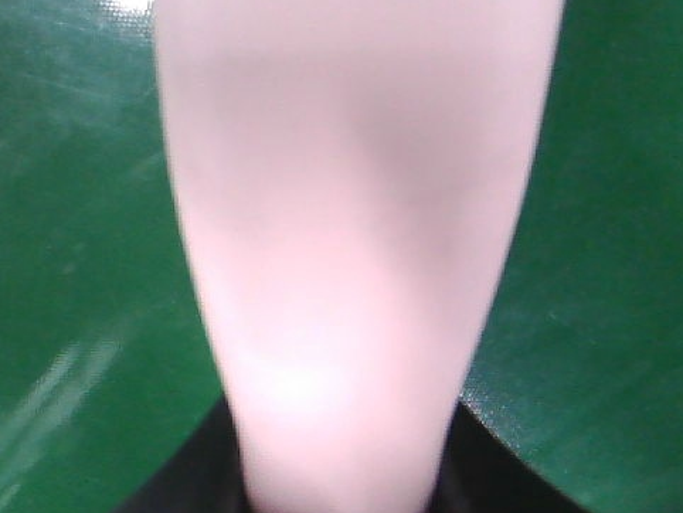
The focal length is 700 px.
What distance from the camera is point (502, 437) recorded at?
0.216m

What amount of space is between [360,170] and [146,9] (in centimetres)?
11.2

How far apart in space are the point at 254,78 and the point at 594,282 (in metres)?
0.148

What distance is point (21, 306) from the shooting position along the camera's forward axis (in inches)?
7.75

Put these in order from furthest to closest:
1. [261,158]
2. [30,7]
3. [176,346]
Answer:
[176,346]
[30,7]
[261,158]

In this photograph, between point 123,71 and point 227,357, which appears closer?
point 227,357

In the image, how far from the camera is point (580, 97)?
17.5cm

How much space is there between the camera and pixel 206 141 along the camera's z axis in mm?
79

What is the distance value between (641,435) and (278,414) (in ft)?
0.549

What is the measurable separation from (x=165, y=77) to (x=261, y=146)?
21 millimetres

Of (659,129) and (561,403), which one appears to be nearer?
(659,129)

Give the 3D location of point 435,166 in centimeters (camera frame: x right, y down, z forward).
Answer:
(1.1, -1.1, 8.1)

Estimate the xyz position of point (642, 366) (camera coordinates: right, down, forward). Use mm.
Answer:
(87, 32, 206)

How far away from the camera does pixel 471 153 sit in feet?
0.283

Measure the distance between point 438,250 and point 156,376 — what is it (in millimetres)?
143

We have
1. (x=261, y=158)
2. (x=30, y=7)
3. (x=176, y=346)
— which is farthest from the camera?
(x=176, y=346)

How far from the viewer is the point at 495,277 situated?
0.097 m

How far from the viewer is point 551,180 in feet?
0.604

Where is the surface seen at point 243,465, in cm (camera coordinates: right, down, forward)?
(-1.2, 2.5, 8.6)

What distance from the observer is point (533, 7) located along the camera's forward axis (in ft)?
0.315

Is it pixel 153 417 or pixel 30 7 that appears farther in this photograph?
pixel 153 417

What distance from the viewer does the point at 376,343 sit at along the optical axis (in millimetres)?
82

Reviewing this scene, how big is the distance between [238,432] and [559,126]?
12.4 cm
